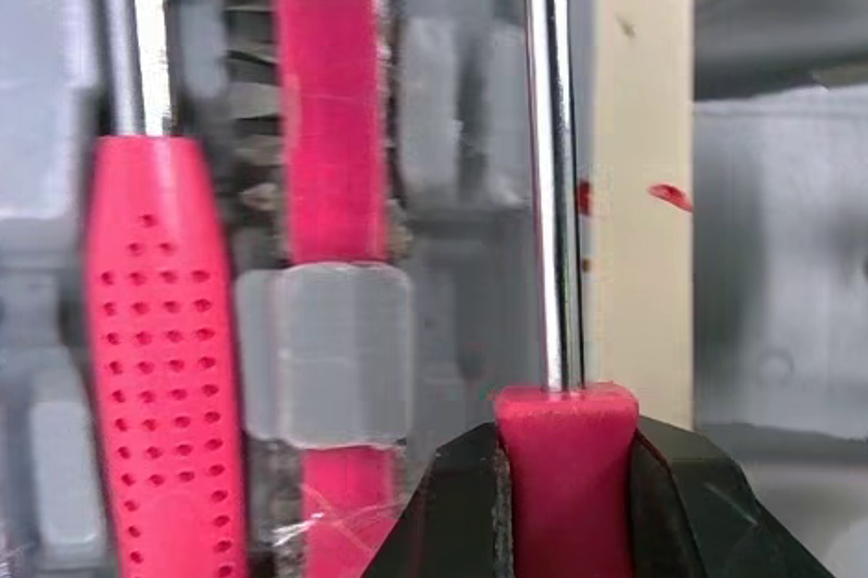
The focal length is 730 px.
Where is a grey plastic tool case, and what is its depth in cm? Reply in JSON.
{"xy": [21, 12], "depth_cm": 10.5}
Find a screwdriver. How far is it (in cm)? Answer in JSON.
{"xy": [156, 270], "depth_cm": 10.9}
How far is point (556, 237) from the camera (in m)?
0.091
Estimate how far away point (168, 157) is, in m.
0.109
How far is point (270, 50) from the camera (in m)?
0.112
